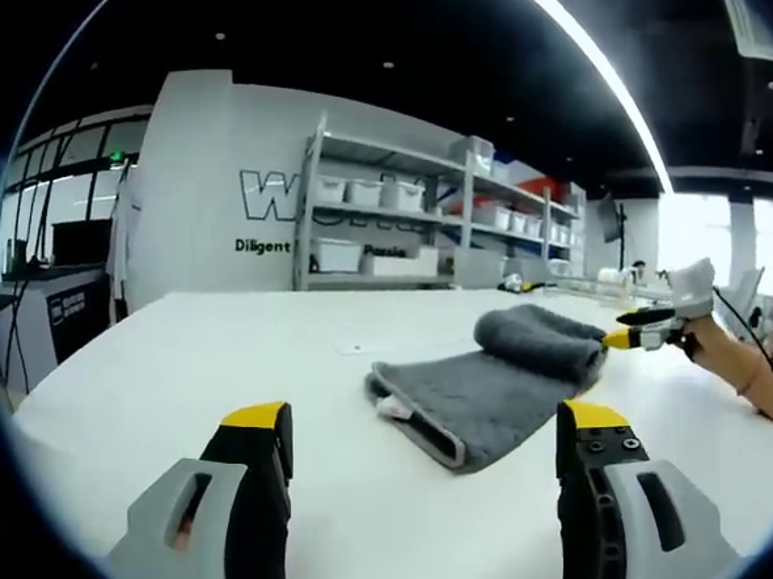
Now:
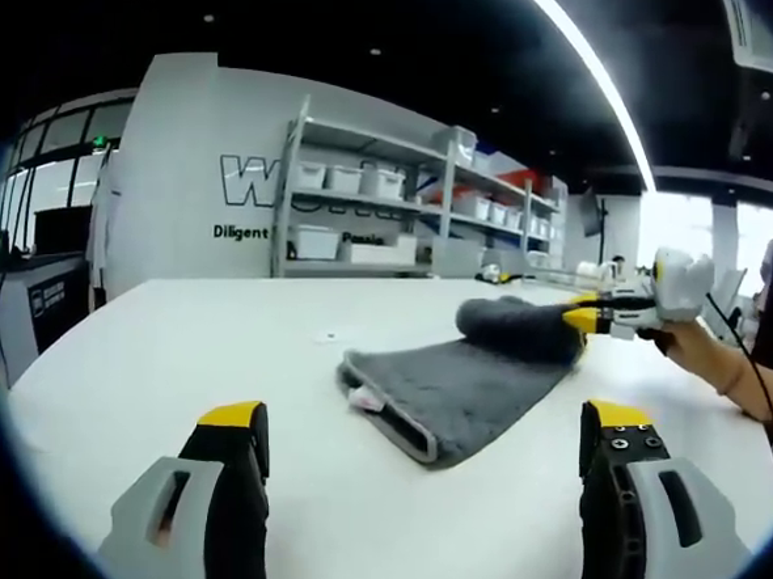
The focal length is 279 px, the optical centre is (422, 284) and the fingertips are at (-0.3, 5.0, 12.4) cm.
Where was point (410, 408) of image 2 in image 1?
[438, 415]
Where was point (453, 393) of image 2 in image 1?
[478, 401]
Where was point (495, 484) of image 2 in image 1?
[519, 487]
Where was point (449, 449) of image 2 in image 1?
[476, 455]
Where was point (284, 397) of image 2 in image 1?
[311, 405]
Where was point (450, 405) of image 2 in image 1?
[475, 412]
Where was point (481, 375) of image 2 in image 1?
[504, 384]
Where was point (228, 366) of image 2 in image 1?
[254, 376]
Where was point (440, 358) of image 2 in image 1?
[465, 368]
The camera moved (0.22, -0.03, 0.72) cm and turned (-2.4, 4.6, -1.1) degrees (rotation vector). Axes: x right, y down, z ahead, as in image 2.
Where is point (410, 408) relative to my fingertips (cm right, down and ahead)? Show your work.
Same point in image 1: (438, 415)
Lens distortion: small
Corrected for the turn = (438, 415) rotated by (2.4, -4.6, 1.1) degrees = (413, 401)
Parallax in y = 401 - 408 = -7 px, too small to triangulate
Estimated depth: about 20.7 cm
Right of the camera: about -0.9 cm
Down from the camera: about 9.8 cm
From the fingertips = (right, down, depth) - fingertips = (-0.9, 9.8, 20.7) - (-0.3, 5.0, 12.4) = (-0.6, 4.8, 8.3) cm
Would closing now pinch that exact spot? no
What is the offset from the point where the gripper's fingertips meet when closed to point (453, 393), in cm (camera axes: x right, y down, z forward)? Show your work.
Same point in image 1: (478, 401)
Lens distortion: small
Corrected for the turn = (478, 401) rotated by (2.4, -4.6, 1.1) degrees = (452, 387)
Parallax in y = 387 - 393 = -6 px, too small to triangulate
Estimated depth: about 24.7 cm
Right of the camera: about 3.0 cm
Down from the camera: about 10.2 cm
From the fingertips = (right, down, depth) - fingertips = (3.0, 10.2, 24.7) - (-0.3, 5.0, 12.4) = (3.3, 5.2, 12.3) cm
Would closing now pinch that exact spot? no
